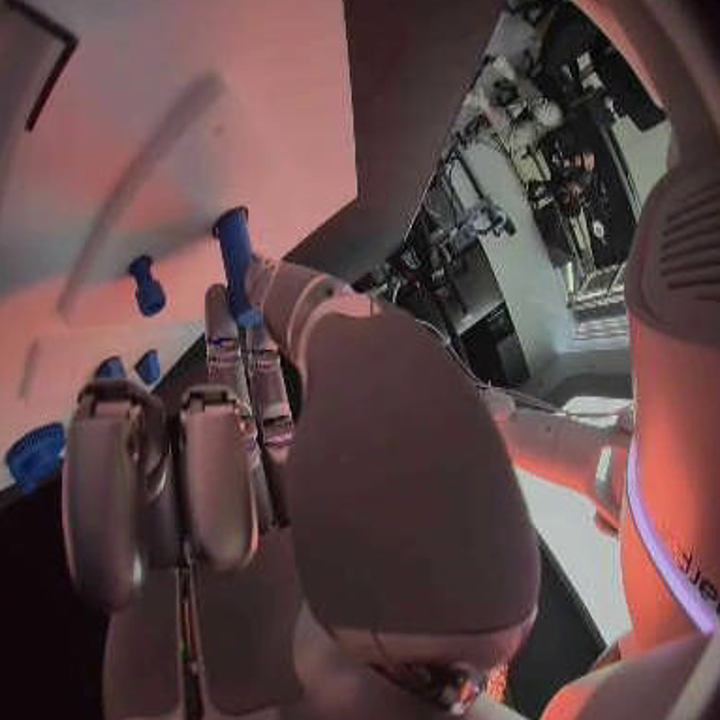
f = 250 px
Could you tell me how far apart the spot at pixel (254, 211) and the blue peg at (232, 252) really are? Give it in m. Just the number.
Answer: 0.035
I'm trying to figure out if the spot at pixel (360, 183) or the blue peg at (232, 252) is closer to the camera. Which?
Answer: blue peg at (232, 252)
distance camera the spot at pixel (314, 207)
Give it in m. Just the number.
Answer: 0.184
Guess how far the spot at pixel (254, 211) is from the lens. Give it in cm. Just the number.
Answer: 13.2
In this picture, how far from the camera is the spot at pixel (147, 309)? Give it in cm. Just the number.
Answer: 8.7
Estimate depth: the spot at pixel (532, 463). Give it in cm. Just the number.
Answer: 37.4
